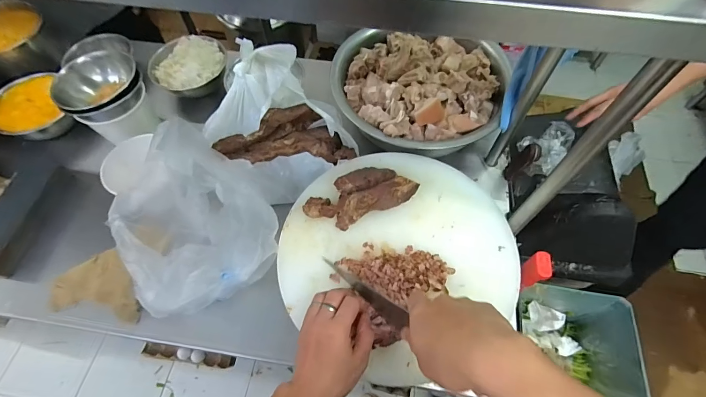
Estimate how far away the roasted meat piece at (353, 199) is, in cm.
56.4
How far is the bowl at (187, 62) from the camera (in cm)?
80.1
